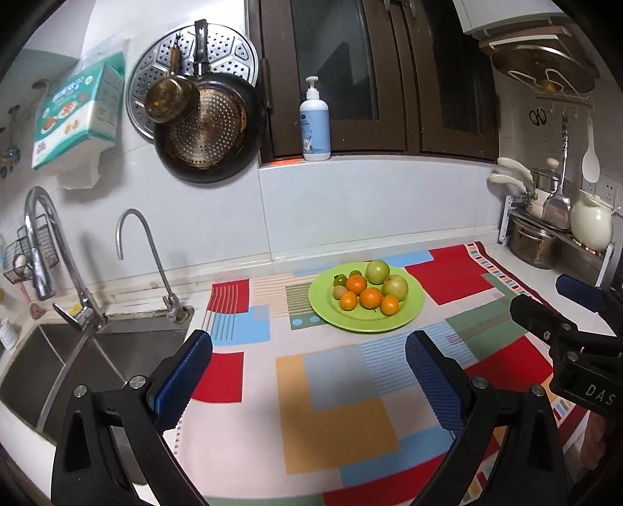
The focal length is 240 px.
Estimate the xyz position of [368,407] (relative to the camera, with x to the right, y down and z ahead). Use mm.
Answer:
(73, 176, 250)

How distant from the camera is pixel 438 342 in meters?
0.324

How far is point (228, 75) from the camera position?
0.320 m

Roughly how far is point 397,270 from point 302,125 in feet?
1.198

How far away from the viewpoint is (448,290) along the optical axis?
17.13 inches

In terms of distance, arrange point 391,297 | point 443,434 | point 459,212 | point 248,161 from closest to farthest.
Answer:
point 443,434 → point 391,297 → point 248,161 → point 459,212

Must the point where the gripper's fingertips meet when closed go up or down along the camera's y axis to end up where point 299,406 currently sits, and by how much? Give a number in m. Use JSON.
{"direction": "down", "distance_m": 0.142}

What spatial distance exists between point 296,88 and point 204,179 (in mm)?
284

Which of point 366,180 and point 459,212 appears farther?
point 459,212

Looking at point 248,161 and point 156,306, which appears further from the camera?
point 156,306

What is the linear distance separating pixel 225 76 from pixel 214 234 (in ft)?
1.084

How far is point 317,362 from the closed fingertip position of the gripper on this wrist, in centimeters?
22.2

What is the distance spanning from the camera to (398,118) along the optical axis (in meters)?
0.486

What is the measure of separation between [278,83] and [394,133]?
0.988 feet

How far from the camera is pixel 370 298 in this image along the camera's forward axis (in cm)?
39.6

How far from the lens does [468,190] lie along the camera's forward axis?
531 millimetres

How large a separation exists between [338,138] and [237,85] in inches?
10.29

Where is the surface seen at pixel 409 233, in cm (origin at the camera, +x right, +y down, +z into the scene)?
(25.5, -7.8, 56.2)

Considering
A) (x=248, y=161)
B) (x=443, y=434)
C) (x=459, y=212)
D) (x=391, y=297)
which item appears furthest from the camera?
(x=459, y=212)

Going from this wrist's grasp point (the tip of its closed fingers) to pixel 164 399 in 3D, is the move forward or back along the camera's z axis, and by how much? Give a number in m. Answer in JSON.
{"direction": "back", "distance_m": 0.069}

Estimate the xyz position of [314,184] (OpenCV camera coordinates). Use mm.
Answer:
(12, -165, 473)

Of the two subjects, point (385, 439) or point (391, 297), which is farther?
point (391, 297)

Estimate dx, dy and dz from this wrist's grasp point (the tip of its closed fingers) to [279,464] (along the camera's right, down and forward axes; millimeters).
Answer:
(-31, 182, 60)

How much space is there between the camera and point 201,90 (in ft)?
1.007

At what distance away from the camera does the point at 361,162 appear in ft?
1.523

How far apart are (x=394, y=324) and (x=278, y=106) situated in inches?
19.50

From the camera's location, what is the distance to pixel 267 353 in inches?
13.68
